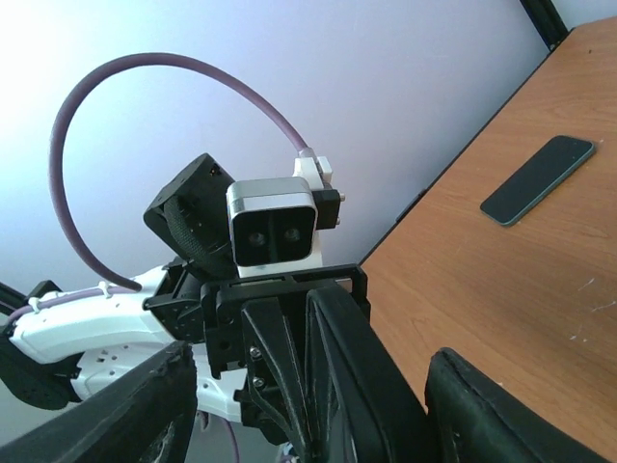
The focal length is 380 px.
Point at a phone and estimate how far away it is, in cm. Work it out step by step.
Position in the image: (564, 153)
Edge pixels: (492, 218), (579, 139)
Apparent size = sqrt((579 - 492)^2 + (218 - 139)^2) = 118 px
Real size ≈ 14.8 cm
Distance from the camera = focal length * real size / apparent size = 380 * 14.8 / 118 = 47.7 cm
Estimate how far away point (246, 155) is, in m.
0.656
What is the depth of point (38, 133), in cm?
56.8
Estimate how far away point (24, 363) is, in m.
0.390
